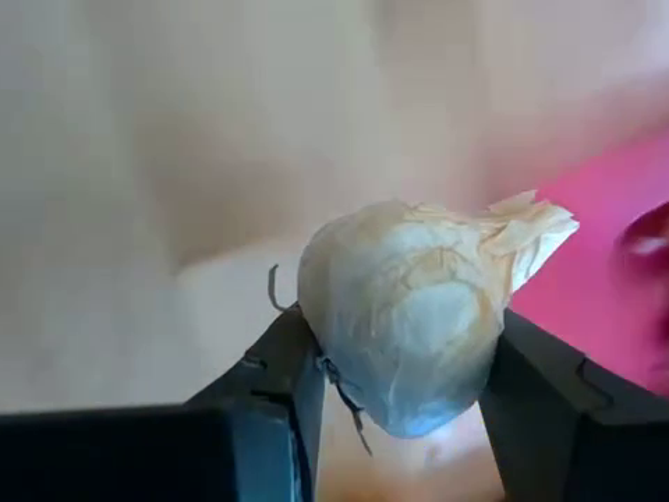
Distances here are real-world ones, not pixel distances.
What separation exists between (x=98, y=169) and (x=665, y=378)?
0.987 feet

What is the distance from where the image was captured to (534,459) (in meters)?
0.07

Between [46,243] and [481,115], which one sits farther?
[481,115]

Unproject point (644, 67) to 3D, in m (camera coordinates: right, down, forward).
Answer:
(0.150, -0.089, 0.211)

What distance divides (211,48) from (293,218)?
62 mm

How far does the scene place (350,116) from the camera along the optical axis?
0.17 m

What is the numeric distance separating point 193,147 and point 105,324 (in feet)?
0.22

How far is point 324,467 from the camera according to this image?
0.20 m

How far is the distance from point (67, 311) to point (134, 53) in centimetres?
8.4

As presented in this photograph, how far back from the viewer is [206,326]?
16.7 cm

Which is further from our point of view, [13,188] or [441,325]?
[13,188]

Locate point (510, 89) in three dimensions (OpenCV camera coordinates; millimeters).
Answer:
(75, -68, 189)

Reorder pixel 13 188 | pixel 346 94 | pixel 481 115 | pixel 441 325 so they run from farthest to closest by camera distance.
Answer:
pixel 481 115 → pixel 346 94 → pixel 13 188 → pixel 441 325

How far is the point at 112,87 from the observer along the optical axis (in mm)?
141

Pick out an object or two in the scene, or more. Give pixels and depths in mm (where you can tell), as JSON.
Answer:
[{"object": "garlic bulb", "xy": [416, 331], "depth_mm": 78}, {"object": "pink tray", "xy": [650, 197]}]

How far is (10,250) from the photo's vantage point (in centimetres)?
14.1

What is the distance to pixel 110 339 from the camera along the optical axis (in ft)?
0.51

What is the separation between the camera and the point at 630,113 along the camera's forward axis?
0.21 metres
